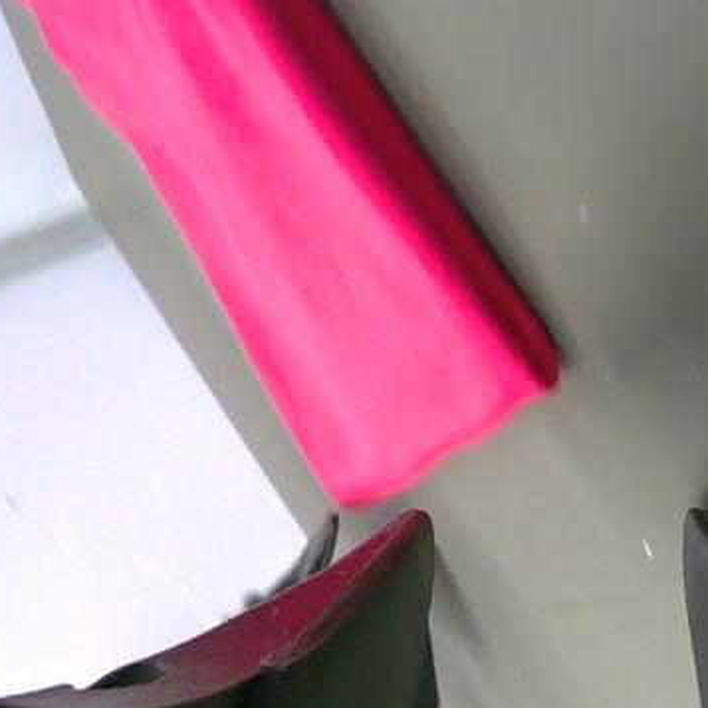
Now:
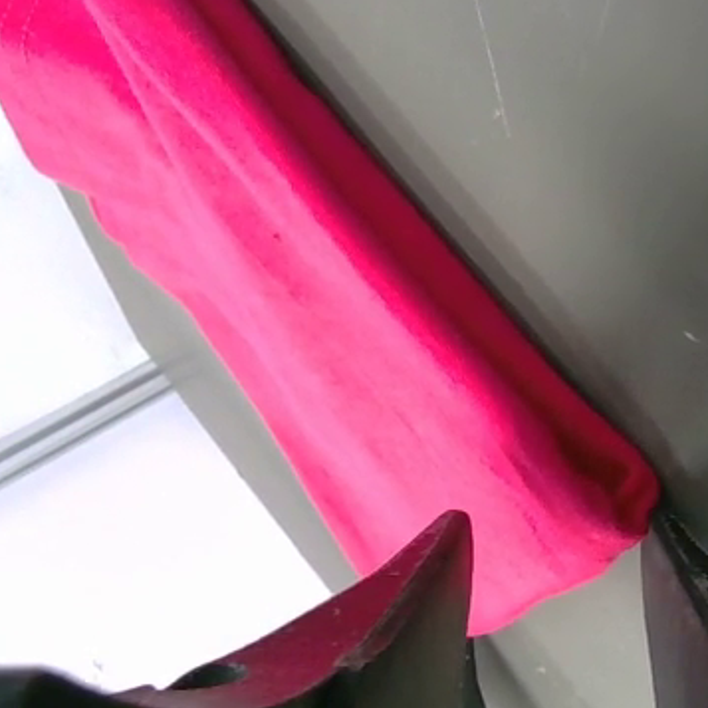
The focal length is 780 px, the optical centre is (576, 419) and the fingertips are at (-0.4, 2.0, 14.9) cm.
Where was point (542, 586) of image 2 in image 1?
[450, 431]
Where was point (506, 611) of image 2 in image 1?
[413, 463]
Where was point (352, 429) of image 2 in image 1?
[289, 276]
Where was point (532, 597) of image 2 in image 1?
[440, 445]
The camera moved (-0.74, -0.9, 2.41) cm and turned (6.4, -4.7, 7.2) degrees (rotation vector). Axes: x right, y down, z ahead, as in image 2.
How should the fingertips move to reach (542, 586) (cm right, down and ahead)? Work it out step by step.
Match in image 1: (450, 431)
Lens distortion: small
Without the rotation = (450, 431) rotated by (-6.4, 4.7, -7.2) degrees = (522, 530)
Shift in y = 530 - 586 = -56 px
Pixels from centre = 530 - 419 = 111 px
Depth = (focal length * move down - pixels from centre * move ahead) / shift = (780 * (-0.9) - 111 * 2.41) / (-56) = (-702 - 267.51) / (-56) = -969.51 / (-56) = 17.3 cm
Right of the camera = (x - centre x) * depth / focal length = (542 - 576) * 17.3 / 780 = -0.8 cm
Down from the camera = (y - centre y) * depth / focal length = (586 - 419) * 17.3 / 780 = 3.7 cm
From the fingertips = (right, down, depth) - fingertips = (-0.8, 3.7, 17.3) - (-0.4, 2.0, 14.9) = (-0.4, 1.7, 2.4) cm
If I closed now, would that point be between the fingertips? no
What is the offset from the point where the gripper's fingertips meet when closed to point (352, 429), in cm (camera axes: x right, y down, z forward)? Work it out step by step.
Match in image 1: (289, 276)
Lens distortion: small
Without the rotation = (289, 276) rotated by (-6.4, 4.7, -7.2) degrees = (353, 399)
Shift in y = 399 - 429 = -30 px
Pixels from centre = 399 - 419 = -20 px
Depth = (focal length * move down - pixels from centre * move ahead) / shift = (780 * (-0.9) - (-20) * 2.41) / (-30) = (-702 - (-48.2)) / (-30) = -653.8 / (-30) = 21.8 cm
Right of the camera = (x - centre x) * depth / focal length = (352 - 576) * 21.8 / 780 = -6.3 cm
Down from the camera = (y - centre y) * depth / focal length = (429 - 419) * 21.8 / 780 = 0.3 cm
From the fingertips = (right, down, depth) - fingertips = (-6.3, 0.3, 21.8) - (-0.4, 2.0, 14.9) = (-5.9, -1.7, 6.9) cm
If I closed now, would that point be between the fingertips? no
